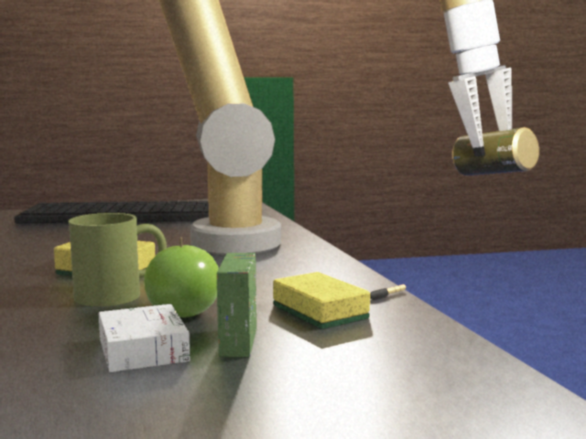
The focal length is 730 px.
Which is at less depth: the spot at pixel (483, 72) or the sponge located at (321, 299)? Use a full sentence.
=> Of the two, the spot at pixel (483, 72) and the sponge located at (321, 299), the one nearest the camera is the sponge located at (321, 299).
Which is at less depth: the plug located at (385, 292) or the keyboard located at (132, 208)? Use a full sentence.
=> Of the two, the plug located at (385, 292) and the keyboard located at (132, 208), the one nearest the camera is the plug.
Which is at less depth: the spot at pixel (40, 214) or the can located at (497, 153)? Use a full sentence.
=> Of the two, the spot at pixel (40, 214) and the can located at (497, 153), the one nearest the camera is the can located at (497, 153).
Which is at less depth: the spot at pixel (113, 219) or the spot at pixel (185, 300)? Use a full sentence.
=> Of the two, the spot at pixel (113, 219) and the spot at pixel (185, 300), the one nearest the camera is the spot at pixel (185, 300).
